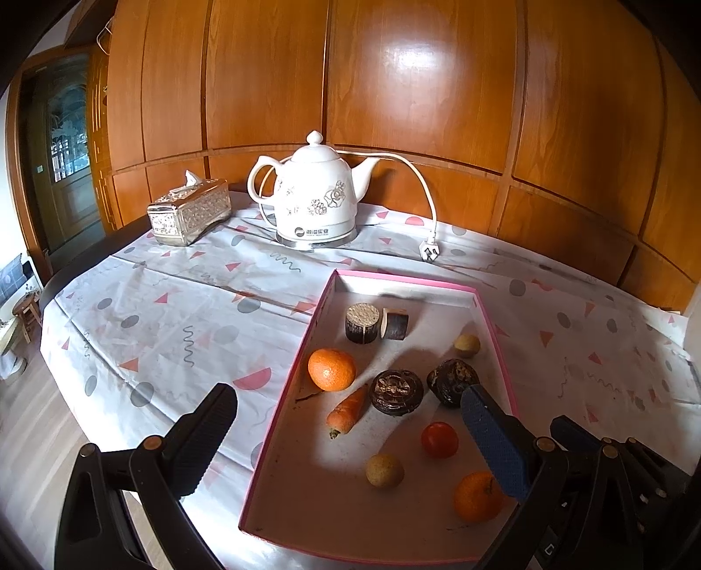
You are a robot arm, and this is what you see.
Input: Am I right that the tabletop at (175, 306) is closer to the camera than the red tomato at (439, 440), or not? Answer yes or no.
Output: No
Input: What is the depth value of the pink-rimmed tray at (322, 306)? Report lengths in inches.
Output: 11.6 in
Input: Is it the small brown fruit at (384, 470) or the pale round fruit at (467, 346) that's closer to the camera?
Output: The small brown fruit
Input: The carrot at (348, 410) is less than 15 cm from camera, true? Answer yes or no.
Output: No
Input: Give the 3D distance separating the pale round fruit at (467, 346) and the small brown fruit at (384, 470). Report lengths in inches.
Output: 6.1 in
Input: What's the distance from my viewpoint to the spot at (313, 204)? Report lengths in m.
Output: 0.407 m
